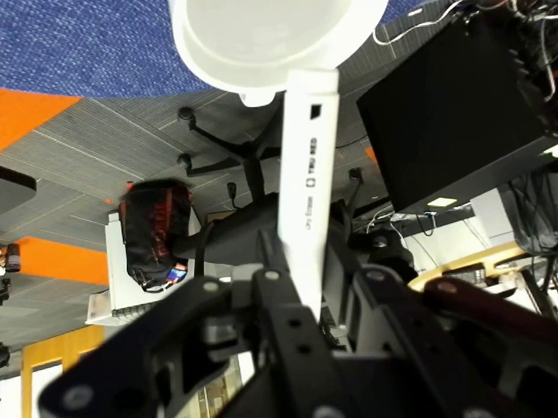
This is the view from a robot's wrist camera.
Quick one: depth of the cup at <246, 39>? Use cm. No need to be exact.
20 centimeters
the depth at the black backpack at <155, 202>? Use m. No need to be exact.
2.17 meters
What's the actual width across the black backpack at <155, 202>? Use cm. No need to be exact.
33 centimeters
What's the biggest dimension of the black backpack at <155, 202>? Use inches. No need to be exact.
22 inches
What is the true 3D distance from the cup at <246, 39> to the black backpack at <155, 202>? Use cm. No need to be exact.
200 centimeters
